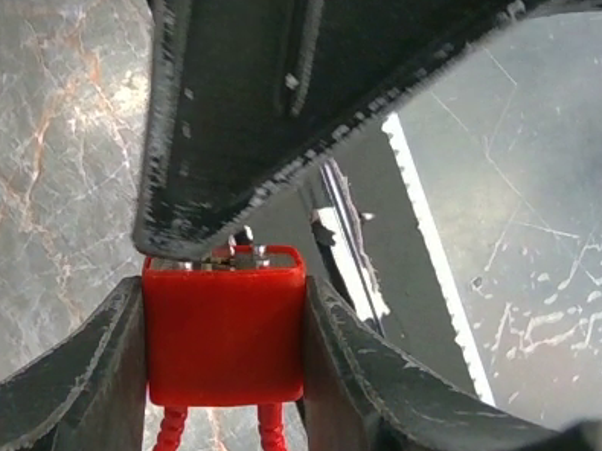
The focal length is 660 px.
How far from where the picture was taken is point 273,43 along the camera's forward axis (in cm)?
10.7

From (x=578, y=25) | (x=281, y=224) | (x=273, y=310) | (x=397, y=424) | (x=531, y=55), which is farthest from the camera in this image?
(x=578, y=25)

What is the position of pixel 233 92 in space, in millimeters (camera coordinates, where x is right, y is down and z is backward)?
(-11, -22, -109)

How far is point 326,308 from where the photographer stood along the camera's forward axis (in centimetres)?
12.2

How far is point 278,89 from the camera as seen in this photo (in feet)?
0.359

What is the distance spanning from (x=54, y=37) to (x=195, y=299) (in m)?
0.227

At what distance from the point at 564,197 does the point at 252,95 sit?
0.433 meters

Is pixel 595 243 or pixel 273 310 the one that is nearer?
pixel 273 310

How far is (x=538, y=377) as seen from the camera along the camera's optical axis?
462 millimetres

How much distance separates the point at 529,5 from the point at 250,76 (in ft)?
0.144

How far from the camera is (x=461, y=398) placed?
0.086 m

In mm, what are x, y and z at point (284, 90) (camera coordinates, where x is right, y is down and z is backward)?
(-3, -22, -110)

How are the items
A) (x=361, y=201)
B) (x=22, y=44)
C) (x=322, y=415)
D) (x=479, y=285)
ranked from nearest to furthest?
(x=322, y=415) < (x=22, y=44) < (x=361, y=201) < (x=479, y=285)

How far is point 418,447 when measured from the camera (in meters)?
0.059

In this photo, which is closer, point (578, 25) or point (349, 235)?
point (349, 235)

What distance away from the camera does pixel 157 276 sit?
129 millimetres

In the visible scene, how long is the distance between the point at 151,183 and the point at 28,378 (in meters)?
0.040

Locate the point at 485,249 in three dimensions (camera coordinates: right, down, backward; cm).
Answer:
(11.9, 1.5, -44.6)

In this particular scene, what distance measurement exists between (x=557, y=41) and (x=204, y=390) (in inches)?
18.20

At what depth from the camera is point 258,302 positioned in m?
0.132

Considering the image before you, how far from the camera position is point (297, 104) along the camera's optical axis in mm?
110

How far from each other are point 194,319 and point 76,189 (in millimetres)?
197

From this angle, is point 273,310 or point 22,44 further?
point 22,44
